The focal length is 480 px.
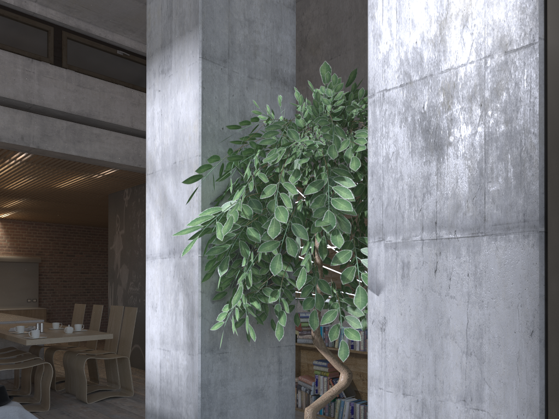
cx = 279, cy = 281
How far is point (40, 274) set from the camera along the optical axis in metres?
13.6

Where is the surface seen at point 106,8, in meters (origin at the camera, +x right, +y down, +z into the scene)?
(-2.27, -3.59, 6.29)

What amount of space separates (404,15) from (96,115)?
6.51m

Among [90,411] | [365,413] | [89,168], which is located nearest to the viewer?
[365,413]

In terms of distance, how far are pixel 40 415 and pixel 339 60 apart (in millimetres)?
5364

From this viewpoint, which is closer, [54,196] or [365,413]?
[365,413]

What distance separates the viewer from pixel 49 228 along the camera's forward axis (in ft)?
45.2

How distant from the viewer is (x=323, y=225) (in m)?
1.26

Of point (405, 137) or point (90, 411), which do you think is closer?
point (405, 137)

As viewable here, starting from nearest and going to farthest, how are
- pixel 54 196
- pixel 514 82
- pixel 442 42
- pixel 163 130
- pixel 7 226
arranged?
pixel 514 82, pixel 442 42, pixel 163 130, pixel 54 196, pixel 7 226

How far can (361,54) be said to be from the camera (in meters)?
5.41

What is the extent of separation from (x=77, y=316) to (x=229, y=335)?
21.5ft

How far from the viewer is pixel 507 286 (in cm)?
95

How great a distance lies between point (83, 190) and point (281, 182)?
28.1 ft

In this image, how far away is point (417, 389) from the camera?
1.09 metres

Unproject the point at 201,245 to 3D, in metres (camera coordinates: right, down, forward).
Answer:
(-0.28, -0.13, 1.74)

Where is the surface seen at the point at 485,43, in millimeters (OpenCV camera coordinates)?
(424, -489, 985)

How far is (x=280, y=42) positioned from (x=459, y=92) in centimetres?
122

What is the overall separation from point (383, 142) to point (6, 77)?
6383 millimetres

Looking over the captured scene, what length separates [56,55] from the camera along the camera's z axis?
21.1 ft

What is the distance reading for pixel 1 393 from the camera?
4.11 meters

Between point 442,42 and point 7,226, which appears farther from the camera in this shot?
point 7,226

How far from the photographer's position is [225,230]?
54.4 inches
